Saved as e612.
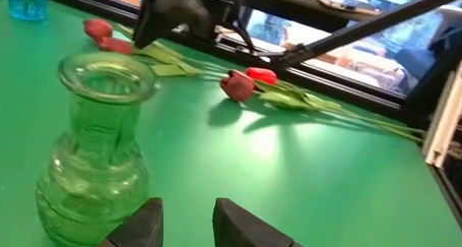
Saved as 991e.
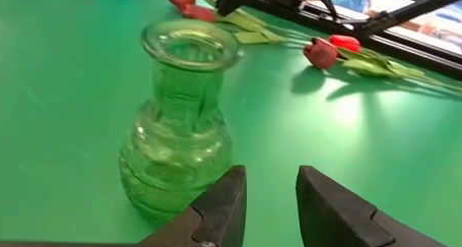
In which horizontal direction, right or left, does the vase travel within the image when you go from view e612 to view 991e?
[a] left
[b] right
b
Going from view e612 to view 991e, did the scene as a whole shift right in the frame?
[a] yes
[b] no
a
